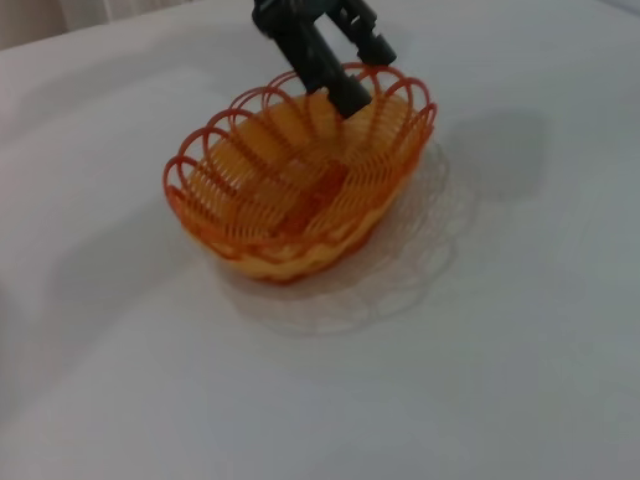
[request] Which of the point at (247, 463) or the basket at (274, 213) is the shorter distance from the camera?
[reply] point at (247, 463)
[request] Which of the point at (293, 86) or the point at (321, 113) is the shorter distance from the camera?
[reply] point at (321, 113)
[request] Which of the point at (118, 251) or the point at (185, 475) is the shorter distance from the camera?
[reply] point at (185, 475)
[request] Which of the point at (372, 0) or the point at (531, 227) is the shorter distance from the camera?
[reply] point at (531, 227)
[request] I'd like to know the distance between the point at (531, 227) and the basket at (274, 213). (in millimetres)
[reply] 134
